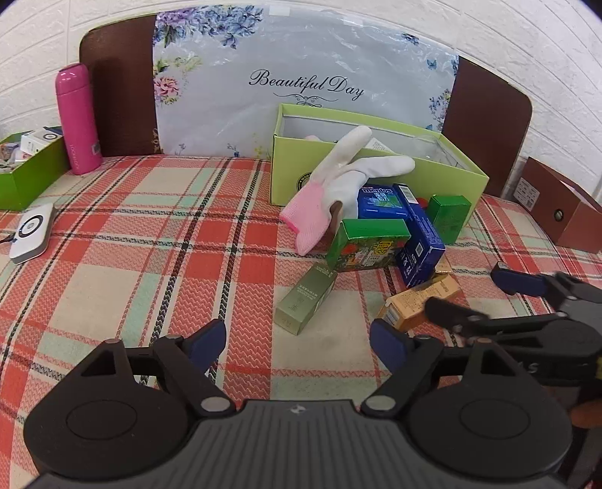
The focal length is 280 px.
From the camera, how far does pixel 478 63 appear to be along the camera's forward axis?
1.084ft

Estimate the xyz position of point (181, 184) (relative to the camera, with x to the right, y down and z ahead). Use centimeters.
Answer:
(-15.6, -9.4, 34.4)

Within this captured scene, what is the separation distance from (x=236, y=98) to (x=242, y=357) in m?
0.365

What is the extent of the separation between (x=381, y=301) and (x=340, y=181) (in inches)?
4.53

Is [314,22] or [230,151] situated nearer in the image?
[314,22]

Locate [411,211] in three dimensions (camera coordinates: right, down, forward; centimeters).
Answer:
(11.4, -4.3, 26.0)

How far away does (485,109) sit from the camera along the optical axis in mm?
369

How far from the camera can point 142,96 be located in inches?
13.78

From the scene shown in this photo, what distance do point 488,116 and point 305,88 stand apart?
33.9 centimetres

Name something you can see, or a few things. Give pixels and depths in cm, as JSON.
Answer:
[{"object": "dark blue carton", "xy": [420, 240], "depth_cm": 23.9}, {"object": "pink flask", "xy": [76, 116], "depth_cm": 30.2}, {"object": "green printed carton", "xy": [367, 245], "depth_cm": 23.0}, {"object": "open lime-green box", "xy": [432, 176], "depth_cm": 29.3}, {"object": "slim olive-green carton", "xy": [303, 301], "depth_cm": 21.0}, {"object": "plain green box", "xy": [447, 218], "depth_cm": 29.0}]

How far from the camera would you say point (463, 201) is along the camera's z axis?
290 millimetres

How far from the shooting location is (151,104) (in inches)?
14.23

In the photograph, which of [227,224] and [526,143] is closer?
[227,224]

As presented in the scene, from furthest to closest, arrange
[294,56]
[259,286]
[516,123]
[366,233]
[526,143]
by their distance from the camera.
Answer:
1. [526,143]
2. [516,123]
3. [294,56]
4. [259,286]
5. [366,233]

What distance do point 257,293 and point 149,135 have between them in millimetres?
363

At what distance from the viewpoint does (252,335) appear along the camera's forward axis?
0.206 metres

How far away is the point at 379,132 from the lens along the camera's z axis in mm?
406

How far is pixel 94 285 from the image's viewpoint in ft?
0.687
